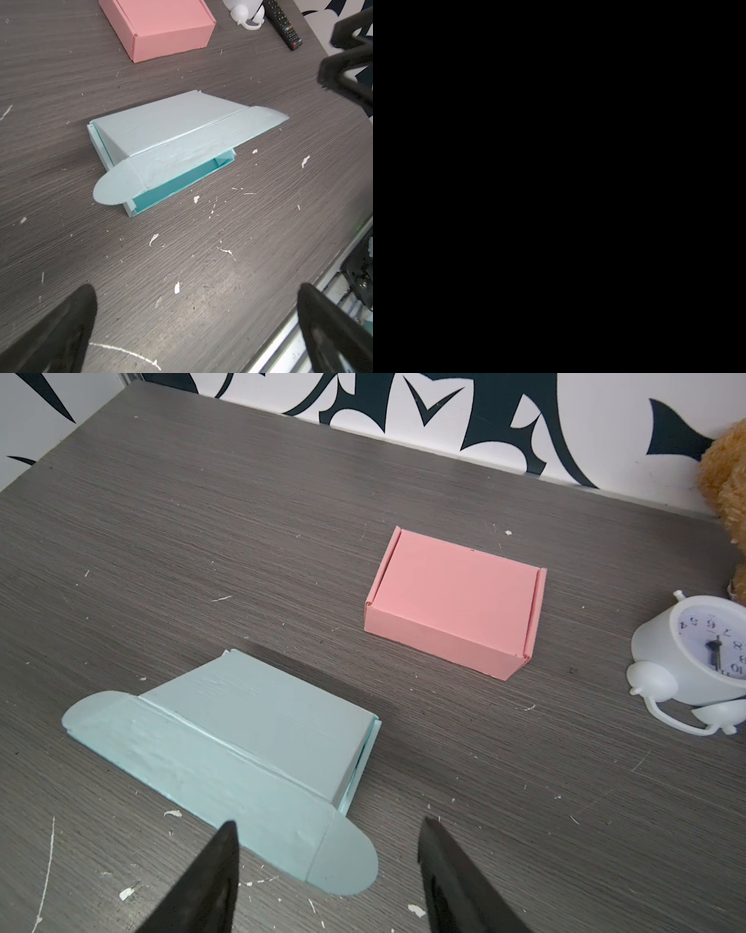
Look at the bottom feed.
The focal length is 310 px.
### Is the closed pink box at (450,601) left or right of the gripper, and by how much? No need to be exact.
0.11 meters right

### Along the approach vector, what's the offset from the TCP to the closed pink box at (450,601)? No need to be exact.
0.23 meters

